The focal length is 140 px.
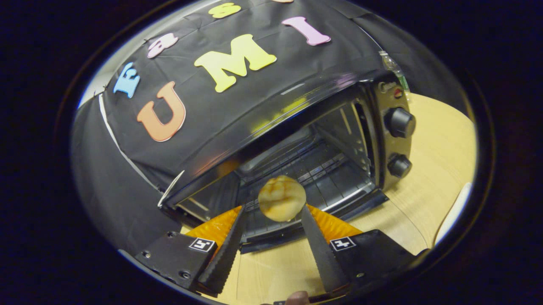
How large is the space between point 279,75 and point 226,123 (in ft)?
1.173

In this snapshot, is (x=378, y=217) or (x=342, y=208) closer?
(x=378, y=217)

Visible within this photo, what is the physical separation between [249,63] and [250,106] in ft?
0.836

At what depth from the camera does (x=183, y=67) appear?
0.443 metres

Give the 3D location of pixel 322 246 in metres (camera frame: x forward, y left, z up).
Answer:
(0.067, -0.034, -0.069)

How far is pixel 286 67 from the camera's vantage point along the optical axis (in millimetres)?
512

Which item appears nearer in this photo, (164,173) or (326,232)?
(326,232)

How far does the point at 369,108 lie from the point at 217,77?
2.153 ft

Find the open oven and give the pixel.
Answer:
[306, 140]

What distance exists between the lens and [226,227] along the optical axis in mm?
95

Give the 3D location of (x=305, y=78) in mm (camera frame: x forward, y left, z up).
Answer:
(531, -156, 411)

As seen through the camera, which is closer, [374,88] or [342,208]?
[374,88]

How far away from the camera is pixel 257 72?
0.520 m

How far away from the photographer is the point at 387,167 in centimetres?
13.5

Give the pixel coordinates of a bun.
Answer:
(281, 198)

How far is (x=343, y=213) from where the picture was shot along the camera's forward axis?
180 millimetres

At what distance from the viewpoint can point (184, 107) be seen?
0.524 m

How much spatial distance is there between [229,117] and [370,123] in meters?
0.581

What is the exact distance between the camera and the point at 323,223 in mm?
93
